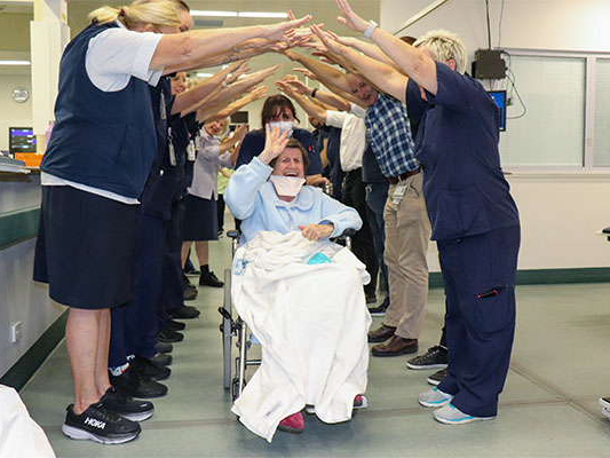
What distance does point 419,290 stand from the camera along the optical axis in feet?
11.3

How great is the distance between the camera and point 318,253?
8.44 feet

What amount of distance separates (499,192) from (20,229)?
2.22m

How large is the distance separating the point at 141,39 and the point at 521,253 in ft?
15.5

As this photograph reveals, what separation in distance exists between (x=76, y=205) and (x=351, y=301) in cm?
108

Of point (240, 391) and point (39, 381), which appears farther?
point (39, 381)

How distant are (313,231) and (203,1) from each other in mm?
6186

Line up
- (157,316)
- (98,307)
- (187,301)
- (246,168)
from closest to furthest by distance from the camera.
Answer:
(98,307) → (246,168) → (157,316) → (187,301)

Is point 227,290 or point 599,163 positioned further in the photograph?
point 599,163

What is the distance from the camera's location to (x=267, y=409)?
7.18 ft

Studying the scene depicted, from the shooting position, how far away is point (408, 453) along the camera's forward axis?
2.22 m

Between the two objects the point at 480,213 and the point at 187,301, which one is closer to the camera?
the point at 480,213

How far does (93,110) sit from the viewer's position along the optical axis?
2.11 metres

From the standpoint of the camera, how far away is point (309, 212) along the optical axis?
9.79 ft

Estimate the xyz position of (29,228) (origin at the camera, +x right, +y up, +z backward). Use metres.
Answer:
(-1.40, 0.00, -3.09)

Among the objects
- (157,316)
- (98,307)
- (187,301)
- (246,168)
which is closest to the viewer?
(98,307)

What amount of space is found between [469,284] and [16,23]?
10.6 m

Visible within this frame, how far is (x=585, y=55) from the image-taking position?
19.1 ft

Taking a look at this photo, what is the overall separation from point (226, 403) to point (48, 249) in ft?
3.45

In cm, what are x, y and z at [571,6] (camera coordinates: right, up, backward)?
(249, 208, -569)

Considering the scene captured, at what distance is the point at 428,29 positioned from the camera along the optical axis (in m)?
5.50

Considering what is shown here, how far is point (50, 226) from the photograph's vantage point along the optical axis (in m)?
2.23

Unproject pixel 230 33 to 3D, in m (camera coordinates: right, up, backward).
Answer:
(-0.25, 0.65, -2.03)
